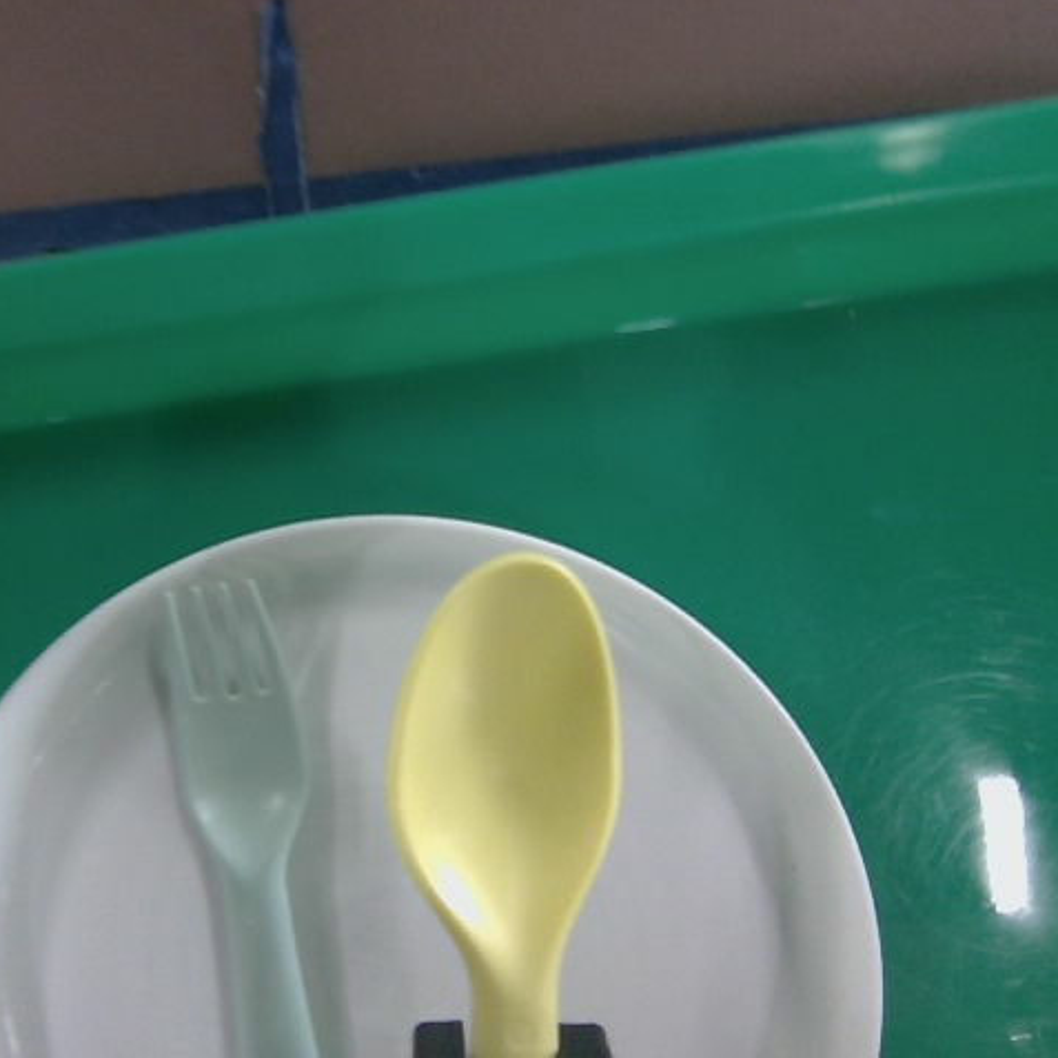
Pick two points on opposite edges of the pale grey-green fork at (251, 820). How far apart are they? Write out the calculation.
Physical size ~ 2.2 cm
Edges: (197, 832), (305, 809)
Apparent size = sqrt((305 - 197)**2 + (832 - 809)**2) = 110 px
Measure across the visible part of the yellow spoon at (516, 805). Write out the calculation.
Physical size ~ 3.5 cm
Edges: (389, 805), (619, 805)
Apparent size = 619 - 389 = 230 px
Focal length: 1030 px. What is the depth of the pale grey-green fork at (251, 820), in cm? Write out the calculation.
Depth = focal length * physical size / apparent size = 1030 * 2.2 / 110 = 20.6 cm
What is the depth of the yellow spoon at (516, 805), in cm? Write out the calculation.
Depth = focal length * physical size / apparent size = 1030 * 3.5 / 230 = 15.7 cm
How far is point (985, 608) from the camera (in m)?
0.213
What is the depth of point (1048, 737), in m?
0.214
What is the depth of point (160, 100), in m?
0.207
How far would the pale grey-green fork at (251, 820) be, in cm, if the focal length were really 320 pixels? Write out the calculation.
Depth = focal length * physical size / apparent size = 320 * 2.2 / 110 = 6.4 cm
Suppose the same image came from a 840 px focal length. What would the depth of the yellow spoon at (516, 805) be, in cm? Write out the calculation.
Depth = focal length * physical size / apparent size = 840 * 3.5 / 230 = 12.8 cm
